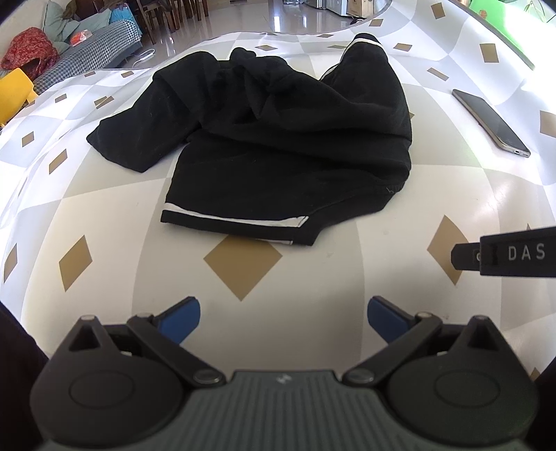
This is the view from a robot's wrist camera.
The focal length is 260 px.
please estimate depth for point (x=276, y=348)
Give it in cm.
Roughly 15.7 centimetres.
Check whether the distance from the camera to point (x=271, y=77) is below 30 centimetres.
yes
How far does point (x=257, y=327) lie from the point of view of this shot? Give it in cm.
I'd estimate 16.4 centimetres.
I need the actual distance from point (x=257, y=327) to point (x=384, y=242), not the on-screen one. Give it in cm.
Looks like 11.4 centimetres.
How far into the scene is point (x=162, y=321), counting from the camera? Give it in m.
That's 0.099 metres.
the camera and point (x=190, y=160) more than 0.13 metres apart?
yes
